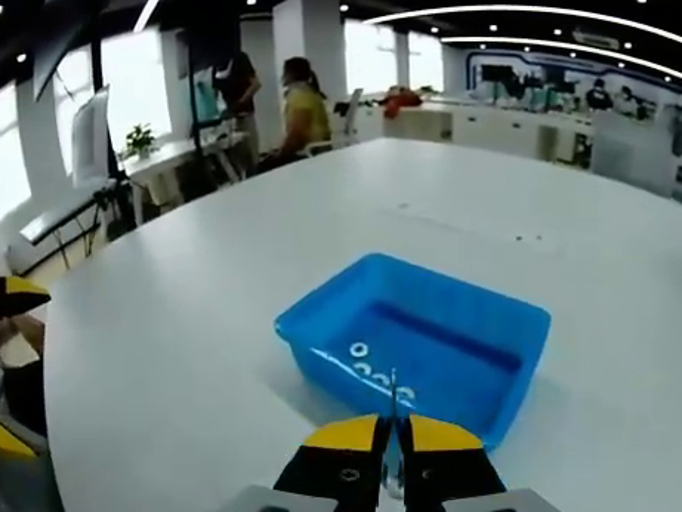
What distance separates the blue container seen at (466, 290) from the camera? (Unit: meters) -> Estimated at 0.227 m.
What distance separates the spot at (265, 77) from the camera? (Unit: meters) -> Estimated at 4.208 m.
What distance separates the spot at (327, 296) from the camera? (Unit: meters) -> Estimated at 0.254 m.
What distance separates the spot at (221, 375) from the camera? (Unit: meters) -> Estimated at 0.244 m.
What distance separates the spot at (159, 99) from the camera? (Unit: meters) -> Estimated at 3.545 m.
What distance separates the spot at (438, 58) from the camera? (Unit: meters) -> Estimated at 5.287 m.
